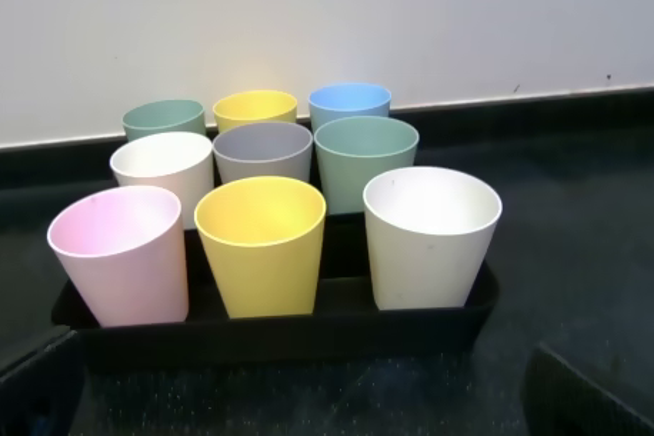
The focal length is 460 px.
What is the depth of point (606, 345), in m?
0.274
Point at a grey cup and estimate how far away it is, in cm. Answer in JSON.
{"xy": [264, 147], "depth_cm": 36.9}
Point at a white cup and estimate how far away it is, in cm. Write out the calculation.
Position in the image: (433, 207)
Edge pixels: (431, 168), (437, 306)
Size in pixels = √((437 - 431)² + (306 - 168)²) = 138 px
Physical size ≈ 8.5 cm
Depth = focal length × physical size / size in pixels = 460 × 8.5 / 138 = 28.3 cm
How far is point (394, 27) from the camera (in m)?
0.435
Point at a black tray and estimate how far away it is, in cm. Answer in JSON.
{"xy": [347, 329], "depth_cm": 27.1}
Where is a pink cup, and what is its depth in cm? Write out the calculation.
Position in the image: (114, 235)
Edge pixels: (112, 189), (122, 324)
Size in pixels = √((122 - 112)² + (324 - 189)²) = 135 px
Physical size ≈ 8.4 cm
Depth = focal length × physical size / size in pixels = 460 × 8.4 / 135 = 28.6 cm
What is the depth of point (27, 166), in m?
0.503
